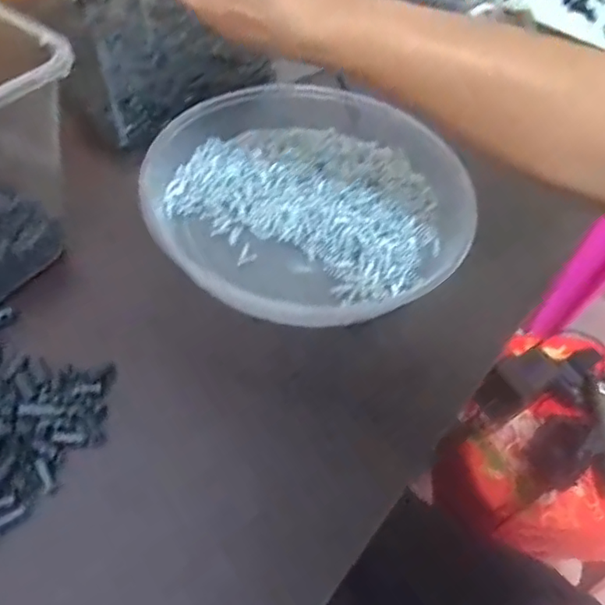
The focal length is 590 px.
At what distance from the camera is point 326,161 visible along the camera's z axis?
0.485 meters

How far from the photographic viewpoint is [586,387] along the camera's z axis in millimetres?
740

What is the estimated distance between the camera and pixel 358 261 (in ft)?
1.385

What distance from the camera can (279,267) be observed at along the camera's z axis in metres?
0.414

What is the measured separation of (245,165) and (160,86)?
0.092m

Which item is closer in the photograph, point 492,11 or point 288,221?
point 288,221

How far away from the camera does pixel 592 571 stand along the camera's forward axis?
720mm

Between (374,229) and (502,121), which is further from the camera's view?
(374,229)

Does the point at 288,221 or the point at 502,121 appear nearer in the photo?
the point at 502,121

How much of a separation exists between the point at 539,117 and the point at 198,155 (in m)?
0.276

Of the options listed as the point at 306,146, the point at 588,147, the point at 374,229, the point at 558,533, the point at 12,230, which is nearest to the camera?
the point at 588,147

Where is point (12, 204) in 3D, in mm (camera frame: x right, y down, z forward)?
(-191, -64, 388)

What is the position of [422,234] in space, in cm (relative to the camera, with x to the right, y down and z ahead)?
(9.0, -5.1, 44.5)

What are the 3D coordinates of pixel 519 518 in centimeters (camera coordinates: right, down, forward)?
(24.0, 23.8, 65.1)

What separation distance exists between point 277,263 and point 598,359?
0.536 m

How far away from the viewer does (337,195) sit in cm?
46.1

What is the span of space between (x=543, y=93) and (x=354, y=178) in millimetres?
214

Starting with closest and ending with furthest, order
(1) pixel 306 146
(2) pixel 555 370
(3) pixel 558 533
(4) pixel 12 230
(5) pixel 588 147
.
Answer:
1. (5) pixel 588 147
2. (4) pixel 12 230
3. (1) pixel 306 146
4. (3) pixel 558 533
5. (2) pixel 555 370

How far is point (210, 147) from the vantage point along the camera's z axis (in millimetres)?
477

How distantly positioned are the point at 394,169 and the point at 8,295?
0.979ft

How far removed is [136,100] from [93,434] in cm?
27.4

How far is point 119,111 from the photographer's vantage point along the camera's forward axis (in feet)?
1.527

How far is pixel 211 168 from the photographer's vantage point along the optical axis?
46.4 centimetres
